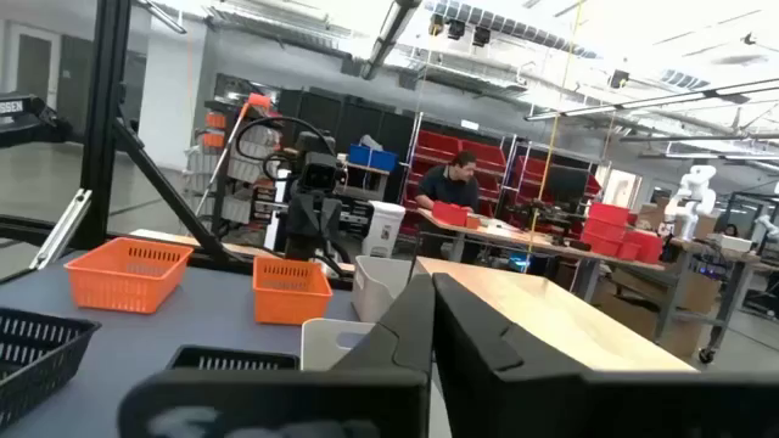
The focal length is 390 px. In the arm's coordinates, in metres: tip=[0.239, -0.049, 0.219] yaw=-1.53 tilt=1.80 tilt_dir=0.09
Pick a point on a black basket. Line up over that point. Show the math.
Black basket: at (44, 341)
Spot straight below the gripper: below the image
Error right in the image ≈ -0.304 m
Error up in the image ≈ 0.248 m
Image right, in the arm's axes = (cos(yaw), sin(yaw)) = (cos(-1.53), sin(-1.53)) = (0.041, -0.999)
Image up, in the arm's axes = (-sin(yaw), cos(yaw)) = (0.999, 0.041)
Move = error right * image right + error up * image up = -0.304 * (0.041, -0.999) + 0.248 * (0.999, 0.041) = (0.235, 0.314) m
Target = tip + move = (0.239, -0.049) + (0.235, 0.314) = (0.474, 0.265) m
Distance to move = sqrt(0.235^2 + 0.314^2) = 0.392 m
Lined up to begin with (within 0.02 m)? 0.392 >= 0.02, so no
